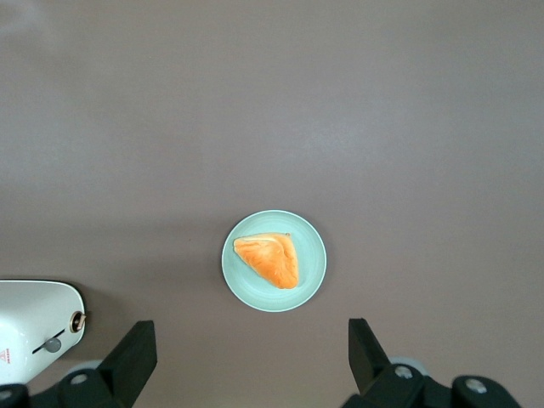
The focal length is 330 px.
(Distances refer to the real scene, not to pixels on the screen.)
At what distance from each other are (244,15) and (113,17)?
0.799 ft

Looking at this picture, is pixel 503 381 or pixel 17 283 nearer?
pixel 17 283

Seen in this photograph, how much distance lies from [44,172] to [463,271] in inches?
33.35

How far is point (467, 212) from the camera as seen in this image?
2.097ft

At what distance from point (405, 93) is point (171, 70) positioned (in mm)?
443

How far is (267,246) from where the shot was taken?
0.605m

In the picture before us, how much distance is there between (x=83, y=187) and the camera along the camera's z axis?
24.87 inches

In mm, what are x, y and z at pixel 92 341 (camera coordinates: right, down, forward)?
(-373, 278, 660)

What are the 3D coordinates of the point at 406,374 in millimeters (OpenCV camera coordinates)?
(37, 48, 92)

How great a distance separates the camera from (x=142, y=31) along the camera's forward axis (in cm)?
60.6

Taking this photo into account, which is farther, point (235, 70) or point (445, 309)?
point (445, 309)

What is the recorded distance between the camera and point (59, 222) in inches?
25.09

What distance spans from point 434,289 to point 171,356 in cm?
55.0

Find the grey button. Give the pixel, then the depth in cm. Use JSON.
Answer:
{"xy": [52, 344], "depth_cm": 53.4}

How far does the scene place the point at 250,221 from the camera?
2.067ft

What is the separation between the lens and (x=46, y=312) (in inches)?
21.59

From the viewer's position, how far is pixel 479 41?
2.000 feet
